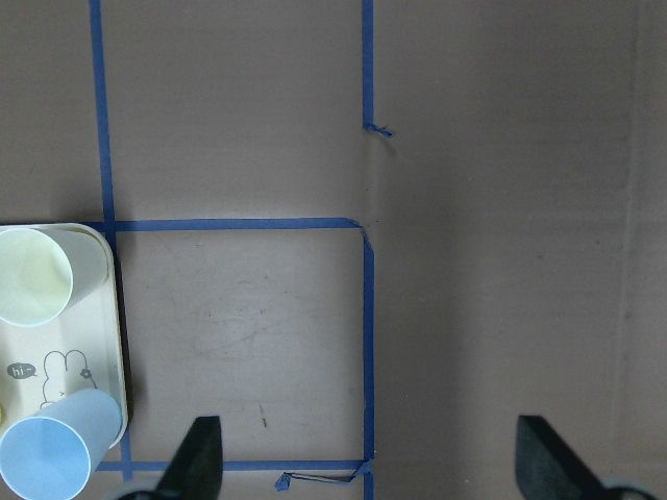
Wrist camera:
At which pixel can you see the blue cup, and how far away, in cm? <58, 454>, 43.8 cm
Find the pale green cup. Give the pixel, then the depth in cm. <36, 277>, 45.5 cm
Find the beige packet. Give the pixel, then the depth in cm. not in this picture
